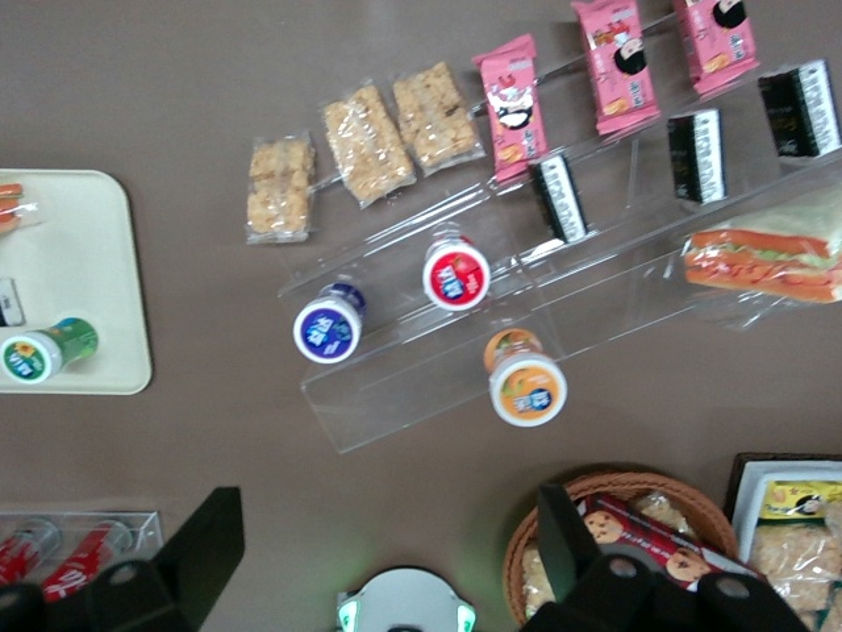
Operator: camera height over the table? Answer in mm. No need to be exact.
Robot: about 578 mm
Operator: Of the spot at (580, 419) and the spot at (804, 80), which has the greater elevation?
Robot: the spot at (804, 80)
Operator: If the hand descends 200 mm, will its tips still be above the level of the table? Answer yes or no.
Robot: yes
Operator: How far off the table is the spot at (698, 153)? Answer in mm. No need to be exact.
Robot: about 139 mm
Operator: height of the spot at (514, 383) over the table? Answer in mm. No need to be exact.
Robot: about 230 mm
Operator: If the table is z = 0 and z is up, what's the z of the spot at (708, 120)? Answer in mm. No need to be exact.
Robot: about 139 mm
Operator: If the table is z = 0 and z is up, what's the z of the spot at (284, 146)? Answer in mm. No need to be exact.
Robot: about 23 mm
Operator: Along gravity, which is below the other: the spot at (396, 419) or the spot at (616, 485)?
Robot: the spot at (396, 419)
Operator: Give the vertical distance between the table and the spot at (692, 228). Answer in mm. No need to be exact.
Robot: about 145 mm
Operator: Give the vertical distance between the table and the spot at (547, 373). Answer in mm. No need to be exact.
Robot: about 231 mm
